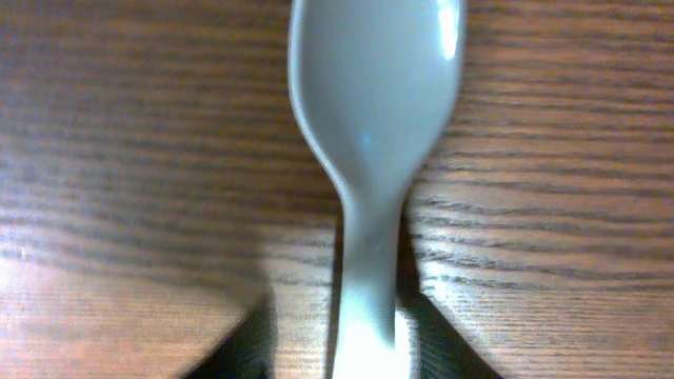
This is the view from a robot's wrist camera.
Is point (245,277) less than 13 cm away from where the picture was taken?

yes

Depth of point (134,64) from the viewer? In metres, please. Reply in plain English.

The distance between the lens and point (134,64) is 0.072 m.

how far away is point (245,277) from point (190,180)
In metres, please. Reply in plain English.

As the crow flies, point (190,180) to point (245,277) is 0.030 m.

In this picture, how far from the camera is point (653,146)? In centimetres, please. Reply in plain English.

The camera is separated from point (653,146) by 8.3 cm.

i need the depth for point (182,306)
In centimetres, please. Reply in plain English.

Measured from the camera, point (182,306) is 9.5 cm away.

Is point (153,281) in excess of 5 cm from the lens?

yes

